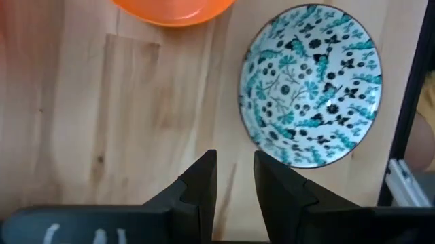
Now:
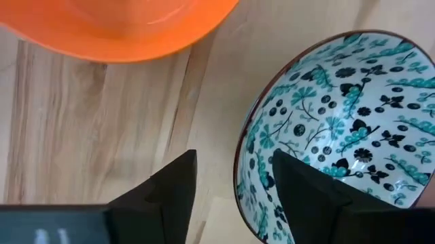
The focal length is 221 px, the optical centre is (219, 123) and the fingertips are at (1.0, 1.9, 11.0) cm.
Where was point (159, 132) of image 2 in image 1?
[196, 92]
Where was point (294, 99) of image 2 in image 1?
[281, 65]
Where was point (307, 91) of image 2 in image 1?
[290, 59]
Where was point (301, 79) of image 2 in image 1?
[285, 48]
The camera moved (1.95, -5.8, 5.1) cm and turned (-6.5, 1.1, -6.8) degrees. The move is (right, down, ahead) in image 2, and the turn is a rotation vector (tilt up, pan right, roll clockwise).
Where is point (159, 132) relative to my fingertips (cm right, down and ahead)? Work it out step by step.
Match in image 1: (196, 92)
Lens distortion: small
Corrected for the turn = (196, 92) rotated by (6.5, -1.1, 6.8) degrees = (197, 63)
Disparity in y = 63 - 132 = -69 px
Pixels from centre = 63 - 123 = -60 px
Depth = (focal length · move down - pixels from centre · move ahead) / disparity = (221 · (-5.8) - (-60) · 5.1) / (-69) = (-1281.8 - (-306)) / (-69) = -975.8 / (-69) = 14.1 cm
Right of the camera = (x - centre x) · depth / focal length = (159 - 219) · 14.1 / 221 = -3.8 cm
Down from the camera = (y - centre y) · depth / focal length = (132 - 123) · 14.1 / 221 = 0.6 cm
Offset = (right, down, depth) - fingertips = (-3.8, 0.6, 14.1) - (1.0, 1.9, 11.0) = (-4.8, -1.3, 3.1) cm
Is that point where the fingertips would close? no
